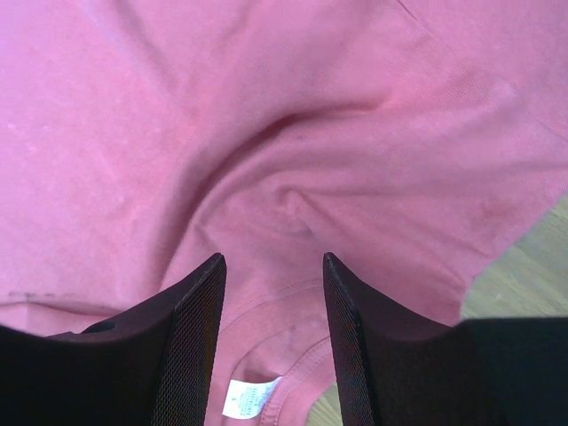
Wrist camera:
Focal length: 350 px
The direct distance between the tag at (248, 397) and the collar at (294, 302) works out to six centimetres.
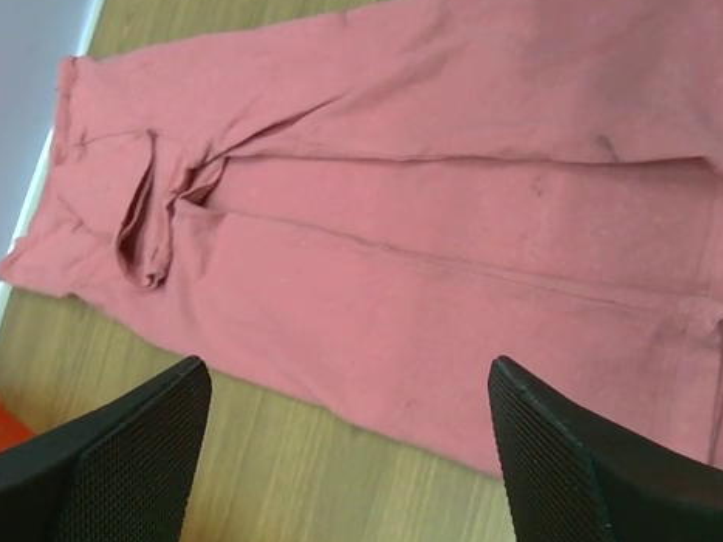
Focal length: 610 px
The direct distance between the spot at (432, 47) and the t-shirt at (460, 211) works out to eleven centimetres.
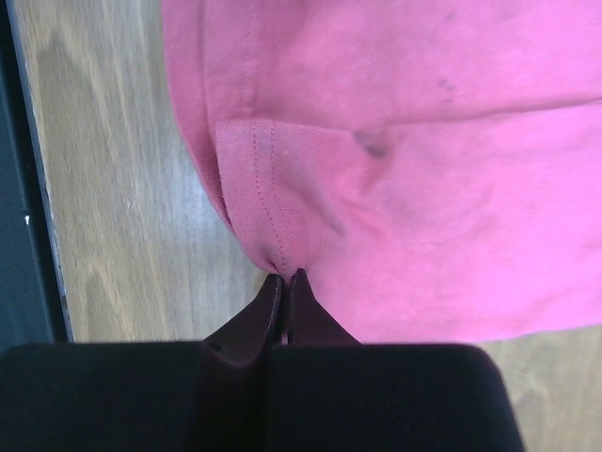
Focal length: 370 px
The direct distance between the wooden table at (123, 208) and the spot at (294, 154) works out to nine centimetres.
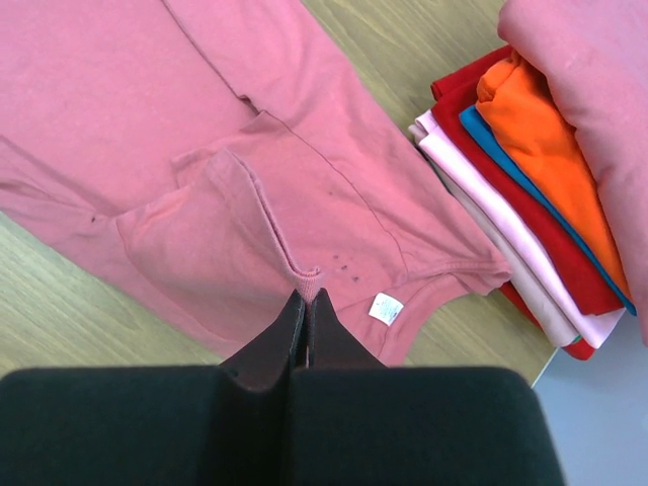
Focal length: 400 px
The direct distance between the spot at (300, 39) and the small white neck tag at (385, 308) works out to twenty-seven centimetres.
